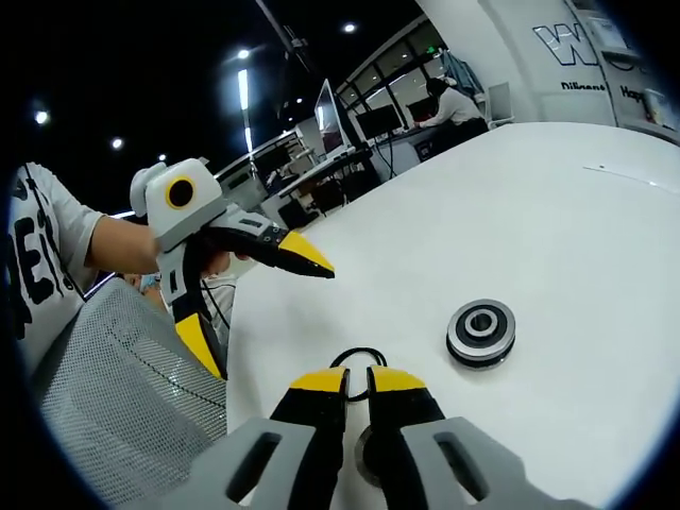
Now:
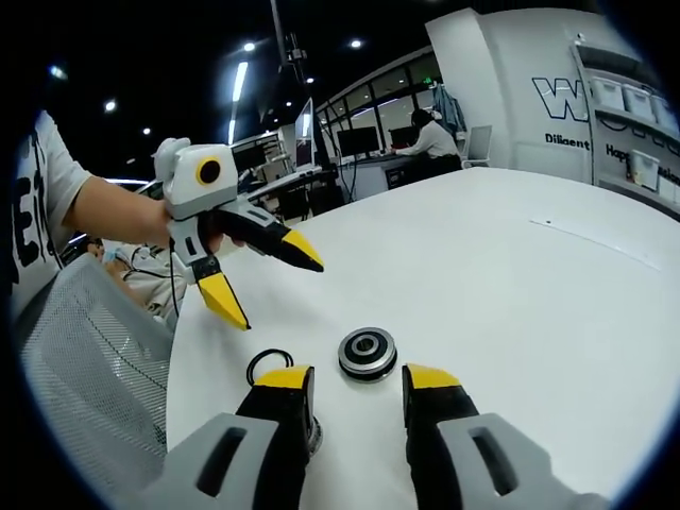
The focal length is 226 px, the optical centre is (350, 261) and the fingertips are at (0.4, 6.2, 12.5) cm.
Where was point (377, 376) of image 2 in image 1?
[494, 361]
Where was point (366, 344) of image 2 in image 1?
[481, 322]
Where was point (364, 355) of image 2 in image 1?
[482, 336]
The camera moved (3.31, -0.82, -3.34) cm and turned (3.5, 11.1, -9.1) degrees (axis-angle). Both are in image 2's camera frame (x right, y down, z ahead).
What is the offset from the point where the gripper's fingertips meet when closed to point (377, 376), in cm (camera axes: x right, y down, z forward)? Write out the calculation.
In image 1: (494, 361)
Lens distortion: too large to triangulate
Depth ~ 14.3 cm
Right of the camera ~ 1.9 cm
Down from the camera ~ 8.0 cm
Offset = (right, down, depth) - fingertips = (1.9, 8.0, 14.3) - (0.4, 6.2, 12.5) = (1.5, 1.8, 1.8) cm
Between the fingers? no
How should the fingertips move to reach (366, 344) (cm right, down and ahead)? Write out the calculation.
In image 1: (481, 322)
Lens distortion: too large to triangulate
Depth ~ 15.8 cm
Right of the camera ~ 1.2 cm
Down from the camera ~ 6.1 cm
Offset = (right, down, depth) - fingertips = (1.2, 6.1, 15.8) - (0.4, 6.2, 12.5) = (0.8, -0.1, 3.3) cm
Between the fingers? no
